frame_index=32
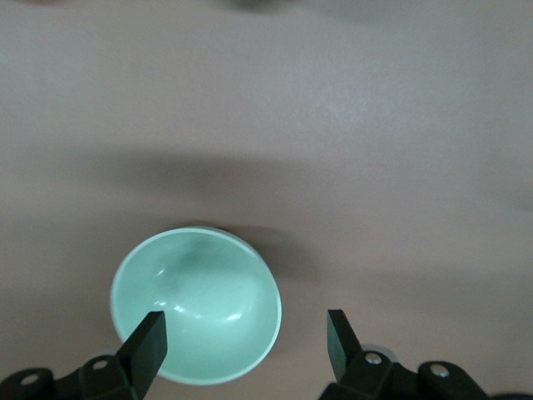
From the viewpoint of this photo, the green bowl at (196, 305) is 30.1 centimeters away.
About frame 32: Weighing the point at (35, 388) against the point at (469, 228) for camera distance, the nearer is the point at (35, 388).
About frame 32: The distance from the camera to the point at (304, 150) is 27.4 centimeters.
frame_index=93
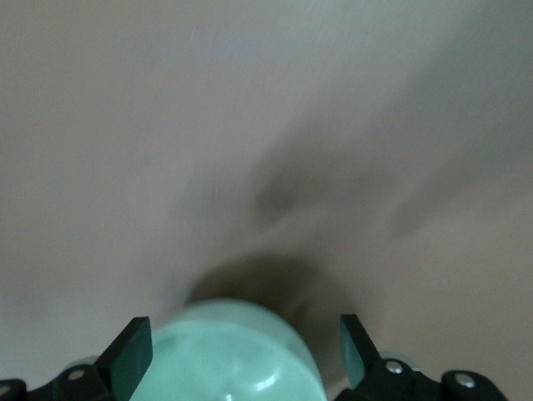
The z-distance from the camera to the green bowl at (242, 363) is 24.0 centimeters.
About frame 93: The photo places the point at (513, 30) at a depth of 16.8 centimeters.
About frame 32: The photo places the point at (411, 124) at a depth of 26.6 centimeters.
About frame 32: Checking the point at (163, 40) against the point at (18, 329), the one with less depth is the point at (163, 40).
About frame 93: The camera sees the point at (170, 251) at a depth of 23.4 centimeters.
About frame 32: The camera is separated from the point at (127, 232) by 29.6 centimeters.
